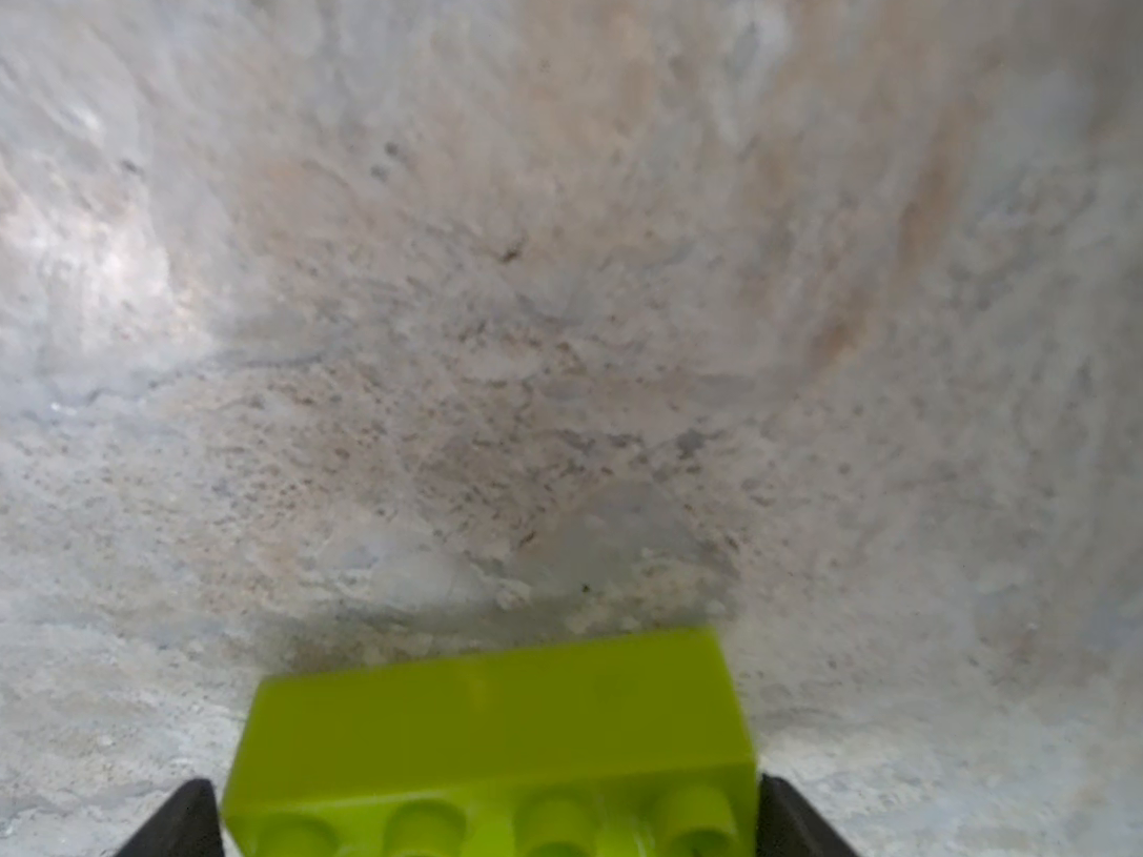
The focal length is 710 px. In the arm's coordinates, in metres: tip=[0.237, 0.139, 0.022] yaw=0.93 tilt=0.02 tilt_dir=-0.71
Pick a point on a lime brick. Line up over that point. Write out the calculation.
Lime brick: pixel (501, 723)
Going straight down, the gripper lands at: (477, 809)
Gap right in the picture ≈ 0.002 m
Gap up in the picture ≈ 0.015 m
Picture right, in the arm's axes = (cos(yaw), sin(yaw)) = (cos(0.93), sin(0.93)) = (0.598, 0.802)
Picture up, in the arm's axes = (-sin(yaw), cos(yaw)) = (-0.802, 0.598)
Move = gap right × picture right + gap up × picture up = 0.002 × (0.598, 0.802) + 0.015 × (-0.802, 0.598) = (-0.011, 0.011) m
Goal = tip + move = (0.237, 0.139) + (-0.011, 0.011) = (0.226, 0.150) m
Length of the move = √((-0.011)² + 0.011²) = 0.016 m
Lined up before the move (within 0.02 m)? 0.016 < 0.02, so yes
